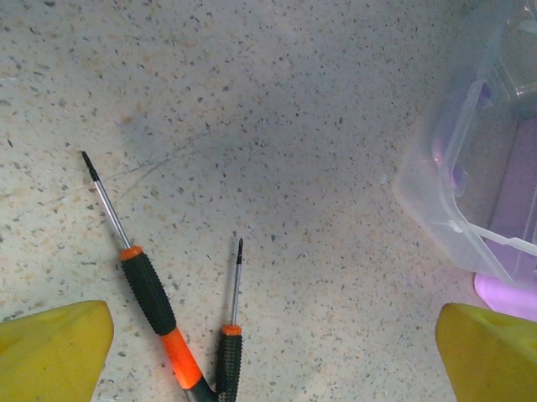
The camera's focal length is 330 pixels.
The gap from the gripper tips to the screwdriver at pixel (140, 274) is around 8.9 cm.
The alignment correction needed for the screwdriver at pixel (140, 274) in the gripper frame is 6.4 cm to the left and 3.0 cm down.
